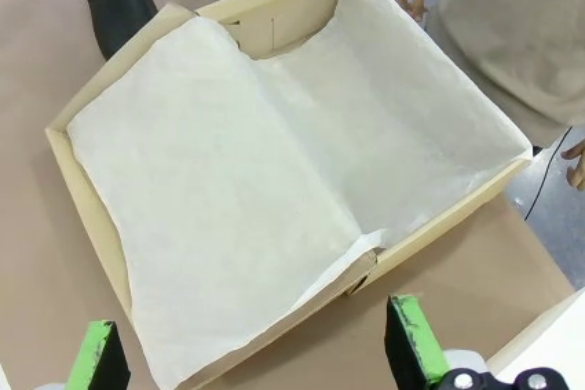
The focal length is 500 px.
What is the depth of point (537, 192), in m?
1.527
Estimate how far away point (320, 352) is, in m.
0.473
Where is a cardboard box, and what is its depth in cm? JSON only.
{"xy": [270, 18], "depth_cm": 60.2}
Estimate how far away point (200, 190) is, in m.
0.487
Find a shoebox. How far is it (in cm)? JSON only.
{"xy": [450, 128], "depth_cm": 52.6}
